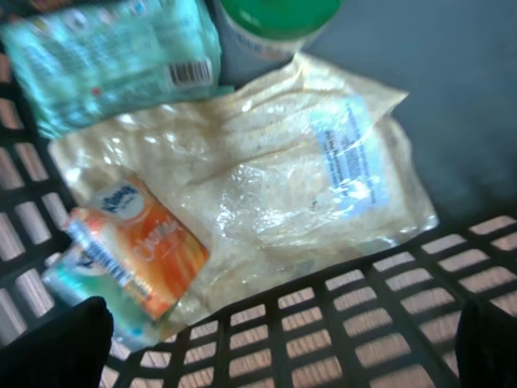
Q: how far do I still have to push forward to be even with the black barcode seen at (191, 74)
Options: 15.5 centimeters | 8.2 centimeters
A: 15.5 centimeters
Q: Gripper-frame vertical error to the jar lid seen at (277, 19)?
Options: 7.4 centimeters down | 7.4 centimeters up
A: 7.4 centimeters up
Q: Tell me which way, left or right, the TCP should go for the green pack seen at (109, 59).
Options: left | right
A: left
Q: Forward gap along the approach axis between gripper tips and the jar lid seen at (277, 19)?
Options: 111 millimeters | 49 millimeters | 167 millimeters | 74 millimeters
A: 111 millimeters
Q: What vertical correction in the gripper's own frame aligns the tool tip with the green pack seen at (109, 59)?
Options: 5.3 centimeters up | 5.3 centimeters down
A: 5.3 centimeters up
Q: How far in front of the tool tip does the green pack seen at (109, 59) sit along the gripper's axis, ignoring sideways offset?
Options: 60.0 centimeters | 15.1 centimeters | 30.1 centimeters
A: 15.1 centimeters
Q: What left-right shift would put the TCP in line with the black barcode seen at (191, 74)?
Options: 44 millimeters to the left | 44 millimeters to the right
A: 44 millimeters to the left
